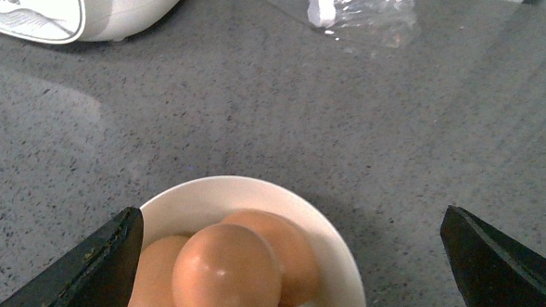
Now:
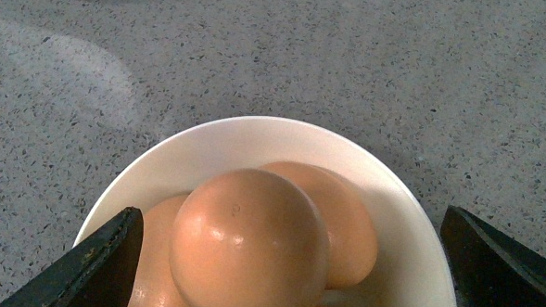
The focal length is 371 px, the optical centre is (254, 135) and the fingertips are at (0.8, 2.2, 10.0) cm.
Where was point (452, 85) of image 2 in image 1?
[384, 146]
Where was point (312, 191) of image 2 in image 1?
[270, 236]
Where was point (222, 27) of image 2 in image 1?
[200, 88]
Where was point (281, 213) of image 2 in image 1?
[249, 255]
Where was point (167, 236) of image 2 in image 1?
[164, 269]
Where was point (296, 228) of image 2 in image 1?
[258, 265]
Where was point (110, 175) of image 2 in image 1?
[106, 215]
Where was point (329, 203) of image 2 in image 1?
[283, 244]
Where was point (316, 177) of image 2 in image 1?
[274, 223]
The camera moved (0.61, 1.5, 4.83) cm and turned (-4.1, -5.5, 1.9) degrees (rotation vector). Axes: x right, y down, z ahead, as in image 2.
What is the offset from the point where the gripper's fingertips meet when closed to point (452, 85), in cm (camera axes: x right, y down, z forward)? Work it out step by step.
Match in image 1: (384, 146)
Lens distortion: small
Without the rotation = (384, 146) rotated by (4.1, 5.5, -1.9) degrees = (426, 114)
Parallax in y = 114 − 85 = 29 px
Pixels from centre = 114 − 135 = -21 px
Depth = (focal length × move down − pixels from centre × move ahead) / parallax = (371 × 1.5 − (-21) × 4.83) / 29 = (556.5 − (-101.43)) / 29 = 657.93 / 29 = 22.7 cm
Right of the camera = (x − centre x) × depth / focal length = (452 − 254) × 22.7 / 371 = 12.1 cm
Down from the camera = (y − centre y) × depth / focal length = (85 − 135) × 22.7 / 371 = -3.1 cm
Offset = (right, down, depth) − fingertips = (12.1, -3.1, 22.7) − (0.8, 2.2, 10.0) = (11.3, -5.3, 12.7) cm
Between the fingers? no
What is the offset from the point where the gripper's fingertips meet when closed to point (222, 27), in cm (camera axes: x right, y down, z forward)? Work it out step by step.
Match in image 1: (200, 88)
Lens distortion: small
Without the rotation = (200, 88) rotated by (4.1, 5.5, -1.9) degrees = (234, 63)
Parallax in y = 63 − 27 = 36 px
Pixels from centre = 63 − 135 = -72 px
Depth = (focal length × move down − pixels from centre × move ahead) / parallax = (371 × 1.5 − (-72) × 4.83) / 36 = (556.5 − (-347.76)) / 36 = 904.26 / 36 = 25.1 cm
Right of the camera = (x − centre x) × depth / focal length = (222 − 254) × 25.1 / 371 = -2.2 cm
Down from the camera = (y − centre y) × depth / focal length = (27 − 135) × 25.1 / 371 = -7.3 cm
Offset = (right, down, depth) − fingertips = (-2.2, -7.3, 25.1) − (0.8, 2.2, 10.0) = (-3.0, -9.5, 15.1) cm
Between the fingers? no
